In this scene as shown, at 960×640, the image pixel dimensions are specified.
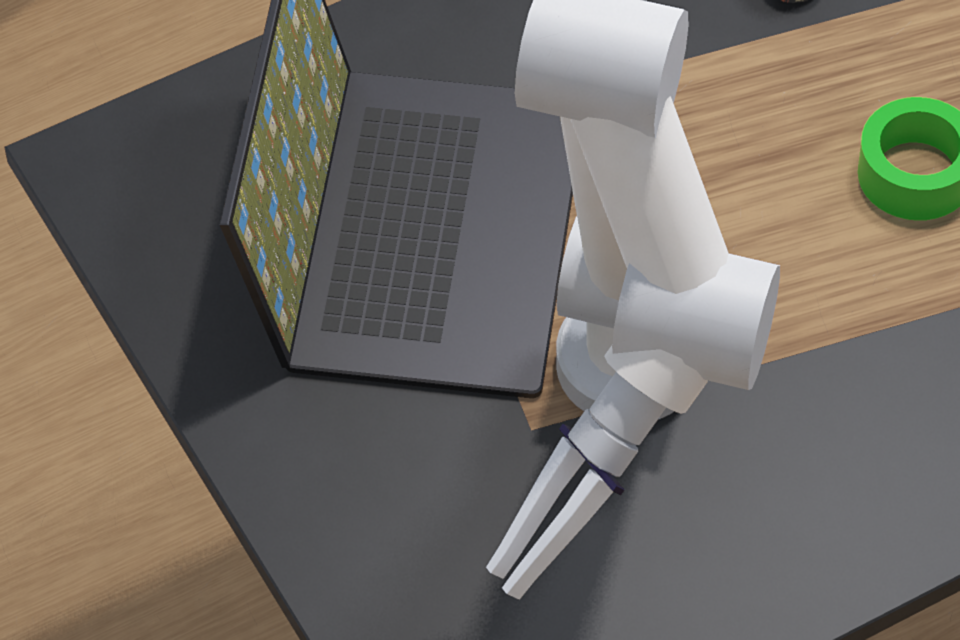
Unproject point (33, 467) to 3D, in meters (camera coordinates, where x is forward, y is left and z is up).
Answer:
(4.171, 0.540, -0.178)

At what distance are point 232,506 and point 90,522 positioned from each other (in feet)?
3.56

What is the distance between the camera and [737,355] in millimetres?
2631

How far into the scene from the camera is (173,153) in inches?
129.97

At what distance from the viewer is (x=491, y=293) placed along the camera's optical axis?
3.19 metres

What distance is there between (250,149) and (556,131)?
379mm

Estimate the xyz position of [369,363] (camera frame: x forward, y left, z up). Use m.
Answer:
(3.143, 0.101, -0.040)

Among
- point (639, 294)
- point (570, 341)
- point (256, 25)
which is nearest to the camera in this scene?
point (639, 294)

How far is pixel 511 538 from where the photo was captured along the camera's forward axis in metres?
2.73

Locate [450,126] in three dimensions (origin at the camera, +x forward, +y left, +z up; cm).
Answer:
(329.8, 2.8, 18.5)

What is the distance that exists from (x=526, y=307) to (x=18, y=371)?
124.0 centimetres

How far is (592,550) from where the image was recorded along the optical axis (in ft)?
9.97

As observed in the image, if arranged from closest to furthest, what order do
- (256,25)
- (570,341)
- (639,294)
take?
(639,294)
(570,341)
(256,25)

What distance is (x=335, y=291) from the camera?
10.460ft

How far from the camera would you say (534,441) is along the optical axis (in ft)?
10.19

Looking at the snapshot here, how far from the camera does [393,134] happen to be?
329.3 centimetres

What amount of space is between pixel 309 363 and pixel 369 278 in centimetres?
10.9

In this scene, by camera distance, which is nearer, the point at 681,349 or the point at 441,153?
the point at 681,349

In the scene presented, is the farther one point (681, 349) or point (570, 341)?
point (570, 341)

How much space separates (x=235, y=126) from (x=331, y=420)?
0.35 meters

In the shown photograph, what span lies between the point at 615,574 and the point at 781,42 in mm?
627

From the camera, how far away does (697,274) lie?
263.2 cm

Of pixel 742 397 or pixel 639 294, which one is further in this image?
pixel 742 397
